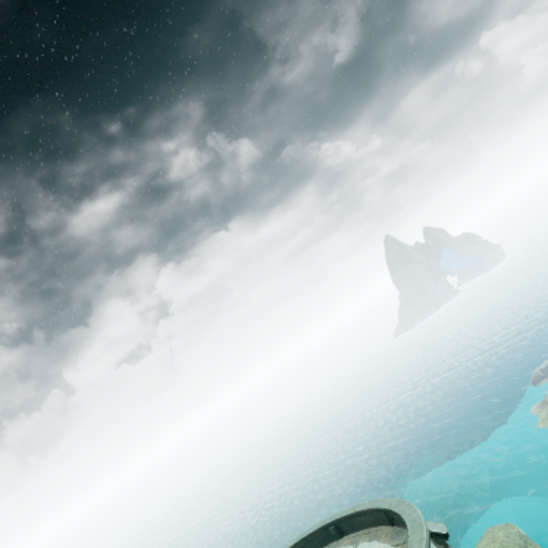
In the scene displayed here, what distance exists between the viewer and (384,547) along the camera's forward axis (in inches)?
851

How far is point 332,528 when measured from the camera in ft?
82.9

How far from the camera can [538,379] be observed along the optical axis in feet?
197

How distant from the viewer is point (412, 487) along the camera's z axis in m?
60.4

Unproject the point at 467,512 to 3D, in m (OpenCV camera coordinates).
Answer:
(18.38, 23.21, 50.90)

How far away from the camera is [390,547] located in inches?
838

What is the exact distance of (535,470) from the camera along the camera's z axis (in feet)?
154

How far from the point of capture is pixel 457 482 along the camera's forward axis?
182ft

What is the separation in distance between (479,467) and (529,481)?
7131mm

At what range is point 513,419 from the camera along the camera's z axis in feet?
183

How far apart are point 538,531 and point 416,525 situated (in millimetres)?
24810

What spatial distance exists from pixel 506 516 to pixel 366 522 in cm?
2182

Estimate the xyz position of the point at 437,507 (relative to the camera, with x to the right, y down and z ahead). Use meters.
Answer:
(17.15, 25.43, 56.30)

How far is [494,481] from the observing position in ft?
166

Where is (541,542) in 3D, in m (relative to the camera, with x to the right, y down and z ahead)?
(18.38, 18.87, 37.48)
